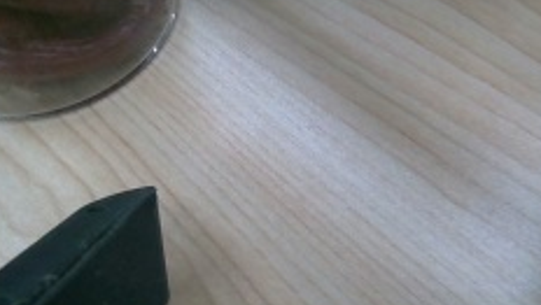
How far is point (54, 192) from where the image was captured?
0.113 m

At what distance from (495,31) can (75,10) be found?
96 millimetres

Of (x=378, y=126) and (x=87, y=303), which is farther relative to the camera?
(x=378, y=126)

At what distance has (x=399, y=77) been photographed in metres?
0.118

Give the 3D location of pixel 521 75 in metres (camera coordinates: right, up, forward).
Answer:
(0.061, 0.019, 0.116)

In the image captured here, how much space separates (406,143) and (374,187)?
0.044ft

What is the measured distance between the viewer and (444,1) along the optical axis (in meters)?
0.128

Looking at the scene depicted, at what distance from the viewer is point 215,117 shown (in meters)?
0.118

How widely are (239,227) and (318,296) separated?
0.022 metres

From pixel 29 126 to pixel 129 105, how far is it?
0.022 m

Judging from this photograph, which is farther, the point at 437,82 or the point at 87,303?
the point at 437,82

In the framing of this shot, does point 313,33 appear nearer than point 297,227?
No

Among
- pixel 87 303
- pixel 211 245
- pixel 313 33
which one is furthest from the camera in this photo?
pixel 313 33

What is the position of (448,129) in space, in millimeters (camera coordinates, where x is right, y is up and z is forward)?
(41, 5, 111)

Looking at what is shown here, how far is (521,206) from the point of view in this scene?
0.102 m

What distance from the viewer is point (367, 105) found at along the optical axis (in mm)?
116

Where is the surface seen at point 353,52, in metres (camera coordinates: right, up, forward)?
(0.020, 0.024, 0.123)

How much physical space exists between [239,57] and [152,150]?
3.0 centimetres

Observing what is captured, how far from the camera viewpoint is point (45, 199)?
11.2cm

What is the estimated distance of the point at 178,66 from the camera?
125 millimetres

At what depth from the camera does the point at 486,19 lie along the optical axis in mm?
124

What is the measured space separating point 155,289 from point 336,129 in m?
0.053

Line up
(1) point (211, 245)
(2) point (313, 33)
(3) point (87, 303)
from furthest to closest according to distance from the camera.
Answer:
(2) point (313, 33)
(1) point (211, 245)
(3) point (87, 303)
